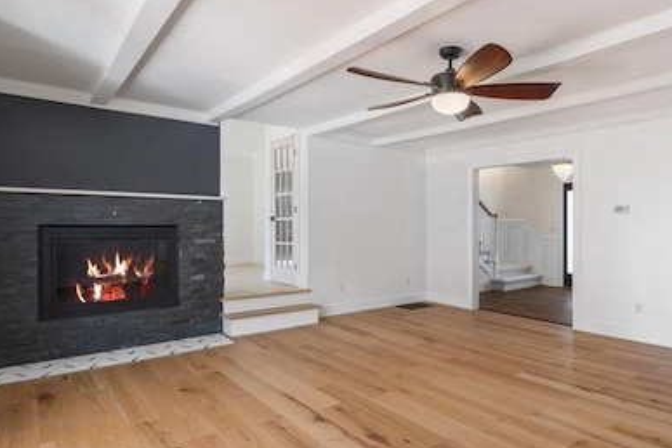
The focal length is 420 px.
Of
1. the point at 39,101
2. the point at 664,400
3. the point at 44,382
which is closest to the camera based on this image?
the point at 664,400

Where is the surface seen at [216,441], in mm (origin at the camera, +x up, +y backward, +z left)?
(-1282, -2571, 666)

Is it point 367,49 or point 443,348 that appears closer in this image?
point 367,49

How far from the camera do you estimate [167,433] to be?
108 inches

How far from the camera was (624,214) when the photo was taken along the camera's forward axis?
4329mm

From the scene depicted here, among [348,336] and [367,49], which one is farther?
[348,336]

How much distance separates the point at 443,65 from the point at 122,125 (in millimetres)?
3366

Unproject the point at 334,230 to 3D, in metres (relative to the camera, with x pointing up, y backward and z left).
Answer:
(-0.10, -6.03, -0.04)

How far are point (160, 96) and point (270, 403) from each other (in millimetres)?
3212

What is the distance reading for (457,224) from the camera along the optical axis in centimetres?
640

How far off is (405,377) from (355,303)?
2.79m

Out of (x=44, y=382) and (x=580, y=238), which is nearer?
(x=44, y=382)

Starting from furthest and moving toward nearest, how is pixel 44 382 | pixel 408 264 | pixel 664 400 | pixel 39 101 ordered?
pixel 408 264
pixel 39 101
pixel 44 382
pixel 664 400

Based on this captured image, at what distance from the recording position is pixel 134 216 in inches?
186

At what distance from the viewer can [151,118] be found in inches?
195

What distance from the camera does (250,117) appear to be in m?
5.23

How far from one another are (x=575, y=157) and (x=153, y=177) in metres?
4.84

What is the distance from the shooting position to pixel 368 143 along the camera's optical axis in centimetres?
624

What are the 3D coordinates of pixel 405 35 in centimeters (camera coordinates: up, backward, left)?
(126, -284, -49)

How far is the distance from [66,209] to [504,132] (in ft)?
15.7

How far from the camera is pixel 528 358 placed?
3.69 metres

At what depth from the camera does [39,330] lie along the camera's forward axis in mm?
4323

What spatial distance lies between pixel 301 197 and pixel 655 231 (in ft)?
14.2
